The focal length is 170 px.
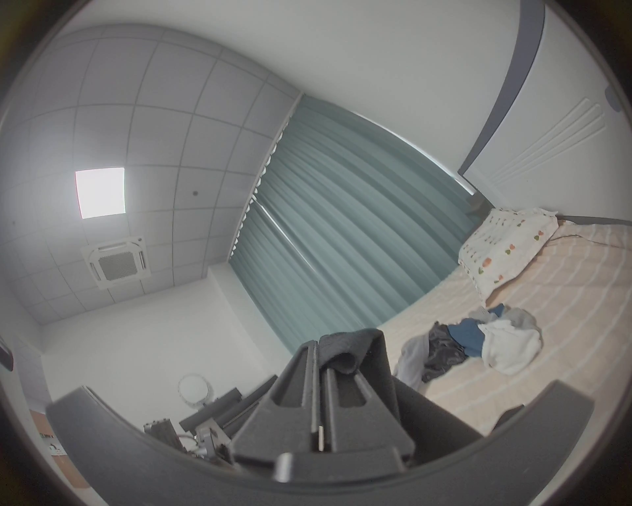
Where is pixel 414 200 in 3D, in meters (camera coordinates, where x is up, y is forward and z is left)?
(0.475, 1.346, -0.883)

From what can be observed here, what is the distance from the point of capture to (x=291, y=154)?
200.6cm

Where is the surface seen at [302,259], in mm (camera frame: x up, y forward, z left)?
(-76, 2206, 174)

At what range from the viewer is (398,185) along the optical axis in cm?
140.4

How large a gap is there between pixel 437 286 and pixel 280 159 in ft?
7.536

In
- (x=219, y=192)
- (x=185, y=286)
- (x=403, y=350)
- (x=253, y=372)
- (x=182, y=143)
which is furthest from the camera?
(x=185, y=286)

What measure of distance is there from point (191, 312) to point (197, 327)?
31.6cm

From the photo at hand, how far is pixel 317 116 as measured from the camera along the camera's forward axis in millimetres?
1681

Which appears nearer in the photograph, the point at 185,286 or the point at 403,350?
the point at 403,350

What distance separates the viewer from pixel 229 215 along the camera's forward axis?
8.482 feet

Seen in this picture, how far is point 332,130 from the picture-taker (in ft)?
5.329

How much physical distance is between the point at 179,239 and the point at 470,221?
352.0 centimetres

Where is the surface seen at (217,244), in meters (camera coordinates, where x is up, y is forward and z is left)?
(0.170, 2.839, 1.784)

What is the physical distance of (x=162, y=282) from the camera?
2.413 metres

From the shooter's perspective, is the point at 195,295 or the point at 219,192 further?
the point at 195,295

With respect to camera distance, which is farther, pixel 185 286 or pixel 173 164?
pixel 185 286

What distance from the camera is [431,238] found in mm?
1324

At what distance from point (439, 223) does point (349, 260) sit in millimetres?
962

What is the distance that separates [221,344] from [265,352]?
0.807m

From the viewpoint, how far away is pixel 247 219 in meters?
2.778

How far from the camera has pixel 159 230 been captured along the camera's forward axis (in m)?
1.790

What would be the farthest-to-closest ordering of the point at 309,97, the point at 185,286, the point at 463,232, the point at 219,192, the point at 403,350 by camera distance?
1. the point at 185,286
2. the point at 219,192
3. the point at 309,97
4. the point at 463,232
5. the point at 403,350

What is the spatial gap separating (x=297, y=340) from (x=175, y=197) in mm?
2699
